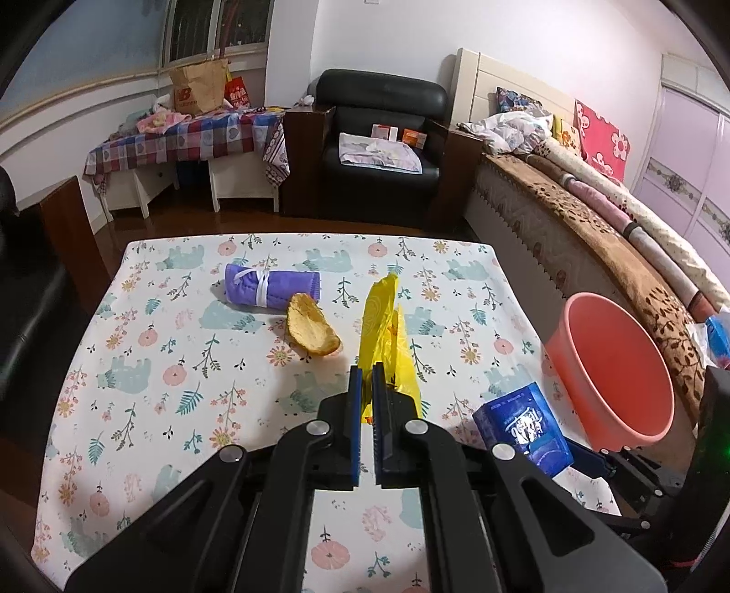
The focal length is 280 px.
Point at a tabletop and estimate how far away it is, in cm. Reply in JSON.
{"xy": [136, 365], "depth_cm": 18.6}
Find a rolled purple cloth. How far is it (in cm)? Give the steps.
Position in the image: (272, 287)
Edges: (269, 309), (273, 270)
Size in pixels = √((273 - 269)² + (309 - 270)²) = 39 px
Actual size ≈ 3.6 cm
Depth = focal length · actual size / size in pixels = 280 · 3.6 / 39 = 25.8 cm
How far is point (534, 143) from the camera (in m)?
1.070
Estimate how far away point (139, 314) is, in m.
0.224
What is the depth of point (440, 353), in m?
0.247
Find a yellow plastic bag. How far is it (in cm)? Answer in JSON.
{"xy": [381, 337], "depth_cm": 13.7}
